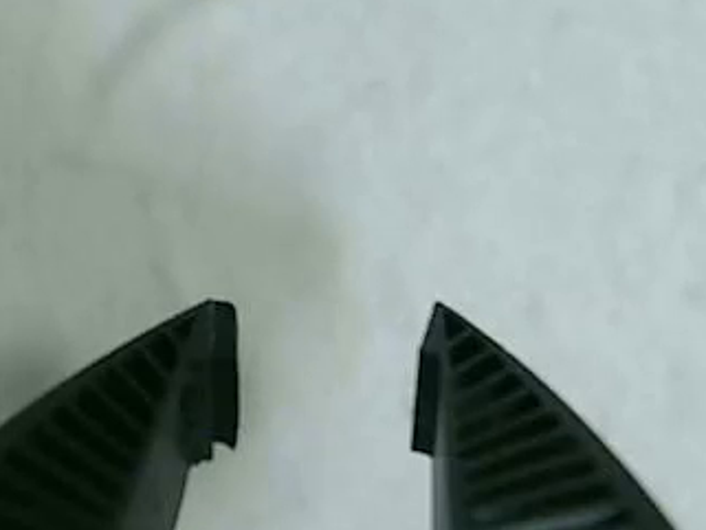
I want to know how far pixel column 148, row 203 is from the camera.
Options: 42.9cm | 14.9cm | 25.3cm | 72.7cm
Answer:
14.9cm
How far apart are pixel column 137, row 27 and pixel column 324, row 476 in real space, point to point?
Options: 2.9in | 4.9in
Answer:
2.9in
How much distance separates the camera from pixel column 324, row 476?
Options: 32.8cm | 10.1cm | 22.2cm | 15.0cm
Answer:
15.0cm
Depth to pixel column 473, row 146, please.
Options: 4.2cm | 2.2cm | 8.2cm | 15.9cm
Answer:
15.9cm
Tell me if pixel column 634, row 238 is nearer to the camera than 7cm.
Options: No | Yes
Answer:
No
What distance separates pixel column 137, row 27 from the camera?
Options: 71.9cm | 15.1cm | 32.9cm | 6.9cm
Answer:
15.1cm
